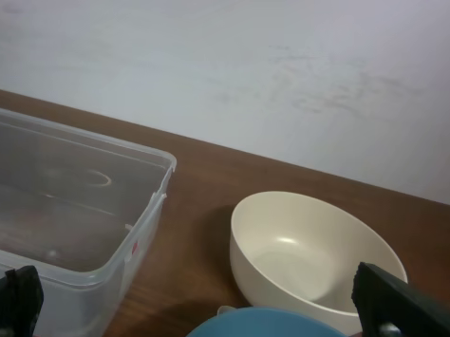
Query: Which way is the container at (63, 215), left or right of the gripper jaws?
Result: Easy: left.
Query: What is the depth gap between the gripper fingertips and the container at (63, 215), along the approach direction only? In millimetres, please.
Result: 239 millimetres along the approach axis.
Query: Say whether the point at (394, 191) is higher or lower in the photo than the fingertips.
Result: The point at (394, 191) is higher in the photo.
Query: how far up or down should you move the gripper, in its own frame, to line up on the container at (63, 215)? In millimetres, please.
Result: It's 131 millimetres down in the gripper's frame.
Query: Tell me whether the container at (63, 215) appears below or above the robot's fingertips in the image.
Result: In the image, the container at (63, 215) is above the robot's fingertips.
